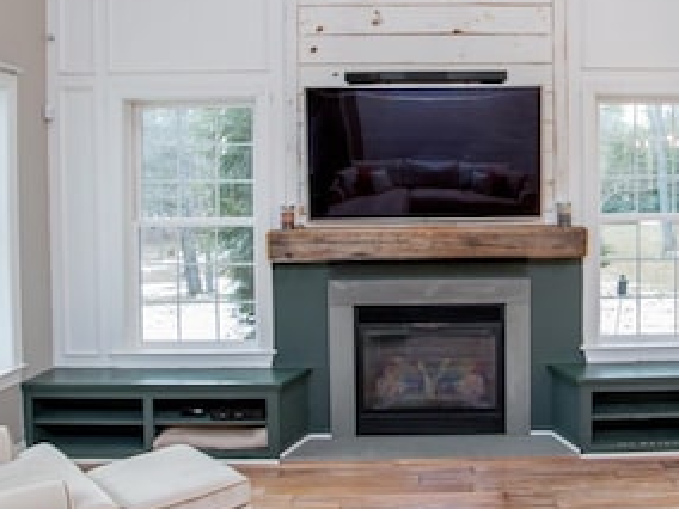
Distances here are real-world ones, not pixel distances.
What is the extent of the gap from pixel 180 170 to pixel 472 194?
1.85 meters

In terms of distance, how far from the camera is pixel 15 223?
4220 millimetres

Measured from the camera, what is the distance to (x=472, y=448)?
3.98 metres

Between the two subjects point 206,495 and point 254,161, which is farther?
point 254,161

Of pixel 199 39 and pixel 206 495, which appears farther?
pixel 199 39

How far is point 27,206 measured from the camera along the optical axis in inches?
170

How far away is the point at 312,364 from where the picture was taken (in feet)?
14.2

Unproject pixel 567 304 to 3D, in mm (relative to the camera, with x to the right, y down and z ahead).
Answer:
(1418, 310, 4090)

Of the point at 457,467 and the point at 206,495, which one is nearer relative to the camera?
the point at 206,495

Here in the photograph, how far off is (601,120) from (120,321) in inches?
127

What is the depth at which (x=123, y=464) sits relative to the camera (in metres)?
3.02

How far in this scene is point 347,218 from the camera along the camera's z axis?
4.16 m

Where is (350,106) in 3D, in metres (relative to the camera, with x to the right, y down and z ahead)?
(0.08, -0.88, 4.03)

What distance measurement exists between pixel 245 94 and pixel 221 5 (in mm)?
558

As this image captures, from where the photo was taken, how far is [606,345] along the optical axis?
4.07 meters

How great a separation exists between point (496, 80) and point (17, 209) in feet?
9.29

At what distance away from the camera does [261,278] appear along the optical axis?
173 inches

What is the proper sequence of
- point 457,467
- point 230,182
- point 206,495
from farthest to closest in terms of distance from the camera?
point 230,182, point 457,467, point 206,495

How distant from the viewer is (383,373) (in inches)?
170

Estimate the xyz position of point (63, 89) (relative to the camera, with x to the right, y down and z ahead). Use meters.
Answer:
(-1.63, -1.02, 4.45)

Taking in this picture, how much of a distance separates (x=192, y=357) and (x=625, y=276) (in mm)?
2747

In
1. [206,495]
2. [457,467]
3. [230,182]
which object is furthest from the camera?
[230,182]

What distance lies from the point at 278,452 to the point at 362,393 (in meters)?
0.61
